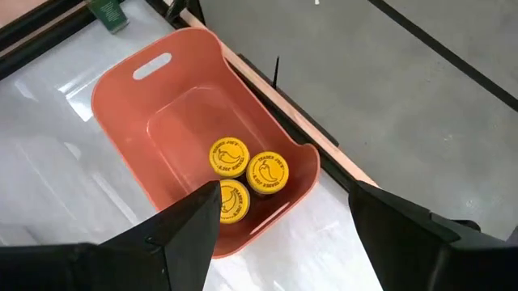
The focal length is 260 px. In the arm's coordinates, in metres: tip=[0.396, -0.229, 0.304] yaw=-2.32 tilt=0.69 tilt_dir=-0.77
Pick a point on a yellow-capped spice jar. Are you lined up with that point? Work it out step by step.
Yellow-capped spice jar: pixel (235, 192)
Spot straight below the gripper: (268, 220)
Error right in the picture ≈ -0.039 m
Error up in the picture ≈ 0.029 m
Picture right, in the arm's axes = (cos(yaw), sin(yaw)) = (cos(-2.32), sin(-2.32)) = (-0.681, -0.732)
Picture up, in the arm's axes = (-sin(yaw), cos(yaw)) = (0.732, -0.681)
Move = error right · picture right + error up · picture up = -0.039 · (-0.681, -0.732) + 0.029 · (0.732, -0.681) = (0.048, 0.009) m
Target = tip + move = (0.396, -0.229) + (0.048, 0.009) = (0.444, -0.220) m
Distance to move = √(0.048² + 0.009²) = 0.049 m
Lined up (within 0.02 m)? 0.049 ≥ 0.02, so no
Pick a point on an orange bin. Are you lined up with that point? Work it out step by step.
Orange bin: pixel (166, 111)
Spot straight below the gripper: (268, 220)
Error right in the picture ≈ -0.169 m
Error up in the picture ≈ 0.180 m
Picture right, in the arm's axes = (cos(yaw), sin(yaw)) = (cos(-2.32), sin(-2.32)) = (-0.681, -0.732)
Picture up, in the arm's axes = (-sin(yaw), cos(yaw)) = (0.732, -0.681)
Move = error right · picture right + error up · picture up = -0.169 · (-0.681, -0.732) + 0.180 · (0.732, -0.681) = (0.247, 0.001) m
Target = tip + move = (0.396, -0.229) + (0.247, 0.001) = (0.643, -0.228) m
Distance to move = √(0.247² + 0.001²) = 0.247 m
Lined up (within 0.02 m)? 0.247 ≥ 0.02, so no
